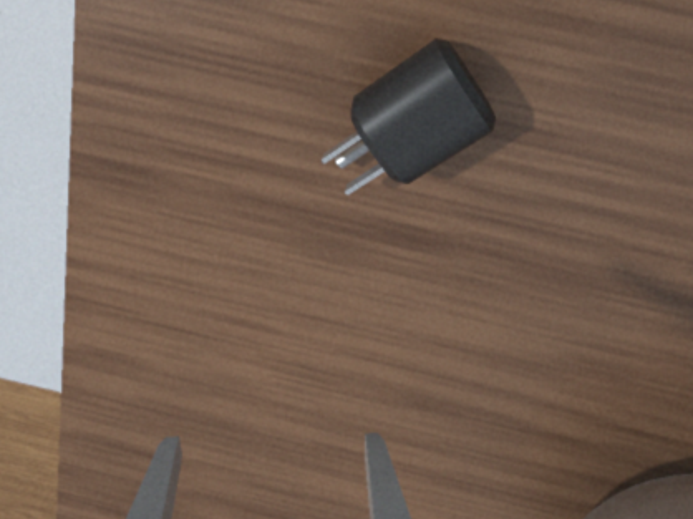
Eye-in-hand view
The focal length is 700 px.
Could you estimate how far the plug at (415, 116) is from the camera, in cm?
20.3 cm
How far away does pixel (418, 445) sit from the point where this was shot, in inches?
11.6 in
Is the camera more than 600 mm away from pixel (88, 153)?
no
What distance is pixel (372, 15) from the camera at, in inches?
8.6 in
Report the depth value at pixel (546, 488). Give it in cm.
30.0 cm
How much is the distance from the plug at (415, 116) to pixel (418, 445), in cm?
15.1 cm
